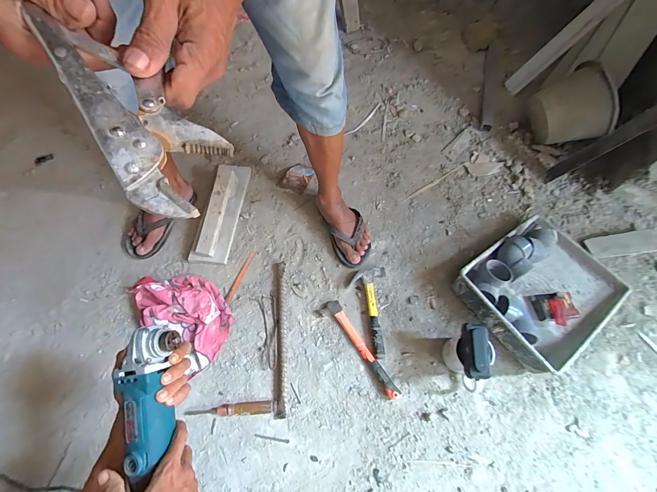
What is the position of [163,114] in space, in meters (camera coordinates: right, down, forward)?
(-0.120, -0.096, 0.229)

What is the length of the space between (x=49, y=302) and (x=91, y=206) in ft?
0.960

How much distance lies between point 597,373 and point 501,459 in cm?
30.7

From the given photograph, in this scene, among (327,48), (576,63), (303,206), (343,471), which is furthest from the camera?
(576,63)

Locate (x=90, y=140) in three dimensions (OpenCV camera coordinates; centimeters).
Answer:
(-79.1, -35.0, 104.7)

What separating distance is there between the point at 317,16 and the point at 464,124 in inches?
33.06

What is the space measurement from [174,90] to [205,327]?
25.34 inches

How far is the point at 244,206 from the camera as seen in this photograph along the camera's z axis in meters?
0.927

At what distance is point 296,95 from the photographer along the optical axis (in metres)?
0.546

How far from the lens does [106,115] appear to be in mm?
214

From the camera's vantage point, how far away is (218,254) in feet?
2.774

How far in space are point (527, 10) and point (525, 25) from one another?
0.154 feet

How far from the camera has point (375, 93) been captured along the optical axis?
1169 millimetres

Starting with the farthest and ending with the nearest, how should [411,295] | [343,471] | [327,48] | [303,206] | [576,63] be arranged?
[576,63] > [303,206] > [411,295] > [343,471] > [327,48]

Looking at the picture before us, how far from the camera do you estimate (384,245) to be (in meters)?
0.891

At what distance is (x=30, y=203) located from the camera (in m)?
0.971

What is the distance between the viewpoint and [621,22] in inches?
37.14

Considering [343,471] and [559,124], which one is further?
[559,124]

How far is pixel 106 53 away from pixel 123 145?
0.081m

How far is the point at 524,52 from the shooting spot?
1182 mm

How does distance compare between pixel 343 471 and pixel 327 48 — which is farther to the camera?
pixel 343 471

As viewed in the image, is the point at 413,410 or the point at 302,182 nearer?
the point at 413,410

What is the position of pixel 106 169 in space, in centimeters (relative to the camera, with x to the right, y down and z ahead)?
(-70.4, -24.2, 99.6)
